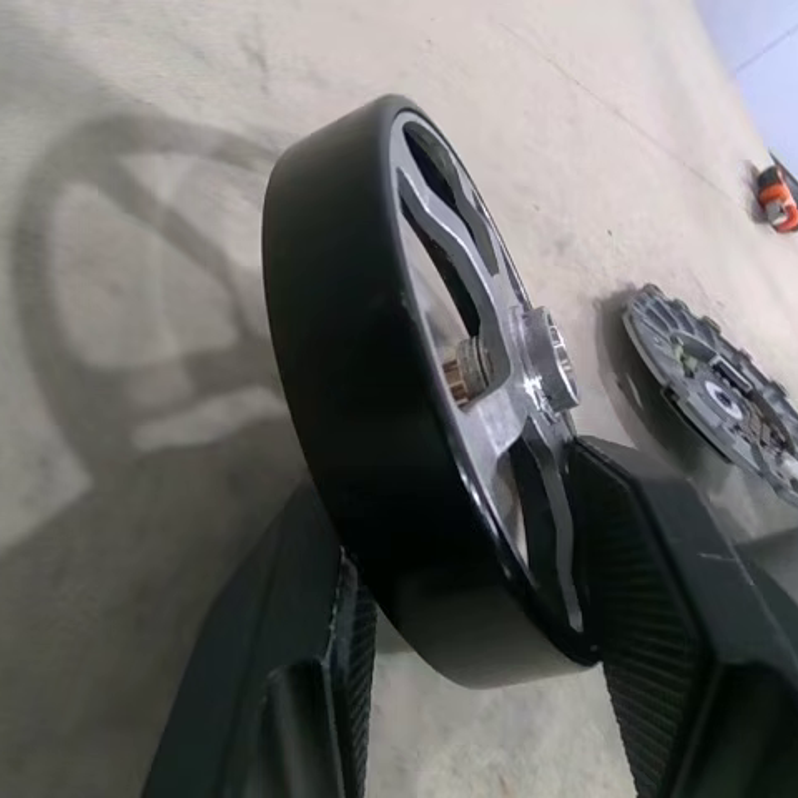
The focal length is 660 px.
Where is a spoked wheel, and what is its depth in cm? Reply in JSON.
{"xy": [429, 386], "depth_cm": 6.4}
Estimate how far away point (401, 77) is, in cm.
19.2
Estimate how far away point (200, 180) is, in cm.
12.2
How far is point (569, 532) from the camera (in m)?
0.092
